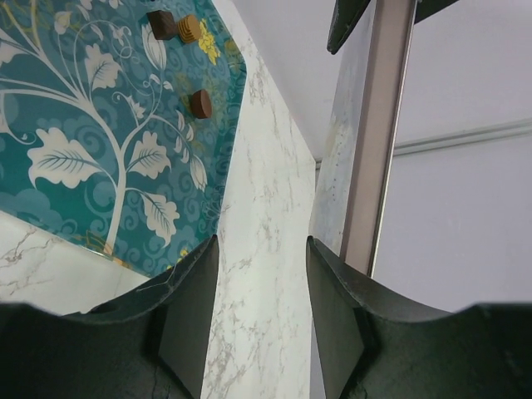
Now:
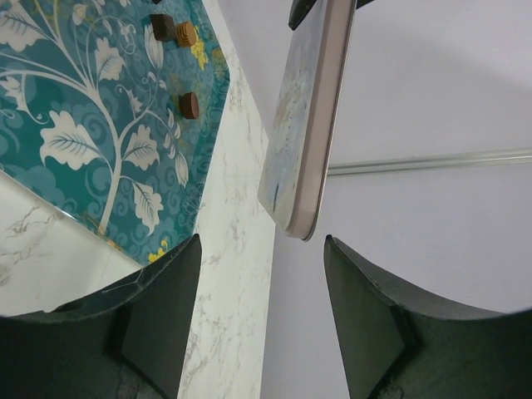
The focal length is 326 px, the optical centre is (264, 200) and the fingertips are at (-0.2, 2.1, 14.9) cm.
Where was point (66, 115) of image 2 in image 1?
[56, 132]
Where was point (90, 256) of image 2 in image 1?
[98, 277]
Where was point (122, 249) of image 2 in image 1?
[133, 266]
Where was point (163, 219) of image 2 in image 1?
[180, 228]
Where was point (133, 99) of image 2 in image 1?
[134, 105]
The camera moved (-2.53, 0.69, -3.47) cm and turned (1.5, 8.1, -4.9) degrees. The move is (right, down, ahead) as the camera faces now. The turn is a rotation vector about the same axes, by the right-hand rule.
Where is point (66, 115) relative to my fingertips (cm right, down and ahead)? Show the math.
Same point in image 1: (56, 132)
Lens distortion: small
Without the rotation = (56, 132) rotated by (-1.5, -8.1, 4.9) degrees = (-7, 113)
Shift in x = -7 − 66 = -73 px
Pixels from centre = -7 − 264 = -271 px
Depth = (focal length × move right − pixels from centre × move ahead) ÷ shift = (326 × (-2.53) − (-271) × (-3.47)) ÷ (-73) = (-824.78 − 940.37) ÷ (-73) = -1765.15 ÷ (-73) = 24.2 cm
Right of the camera ≈ -15.0 cm
Down from the camera ≈ -6.3 cm
From the fingertips = (right, down, depth) − fingertips = (-15.0, -6.3, 24.2) − (-0.2, 2.1, 14.9) = (-14.8, -8.4, 9.3) cm
Would the fingertips close on that exact spot? no
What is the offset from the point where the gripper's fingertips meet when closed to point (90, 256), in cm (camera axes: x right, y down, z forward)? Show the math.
Same point in image 1: (98, 277)
Lens distortion: small
Without the rotation = (98, 277) rotated by (-1.5, -8.1, 4.9) degrees = (26, 276)
Shift in x = 26 − 90 = -64 px
Pixels from centre = 26 − 264 = -238 px
Depth = (focal length × move right − pixels from centre × move ahead) ÷ shift = (326 × (-2.53) − (-238) × (-3.47)) ÷ (-64) = (-824.78 − 825.86) ÷ (-64) = -1650.64 ÷ (-64) = 25.8 cm
Right of the camera = (x − centre x) × depth ÷ focal length = (90 − 264) × 25.8 ÷ 326 = -13.8 cm
Down from the camera = (y − centre y) × depth ÷ focal length = (256 − 200) × 25.8 ÷ 326 = 4.4 cm
From the fingertips = (right, down, depth) − fingertips = (-13.8, 4.4, 25.8) − (-0.2, 2.1, 14.9) = (-13.6, 2.3, 10.9) cm
Would the fingertips close on that exact spot? no
